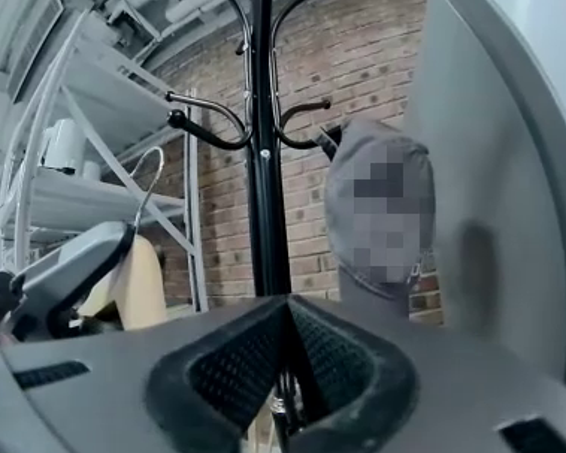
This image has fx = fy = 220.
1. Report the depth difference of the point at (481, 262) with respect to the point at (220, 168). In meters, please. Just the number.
-0.660
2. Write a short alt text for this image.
A robot gripper in front of a black coat stand holding a grey cap.
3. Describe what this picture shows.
A gripper points toward a black coat stand with a grey cap hanging on it, with a metal shelving unit to the left and a brick wall behind.
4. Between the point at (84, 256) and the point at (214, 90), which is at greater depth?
point at (214, 90)
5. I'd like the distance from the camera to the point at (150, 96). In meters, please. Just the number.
0.751
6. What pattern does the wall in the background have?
Brickwork
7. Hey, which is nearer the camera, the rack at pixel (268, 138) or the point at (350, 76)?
rack at pixel (268, 138)
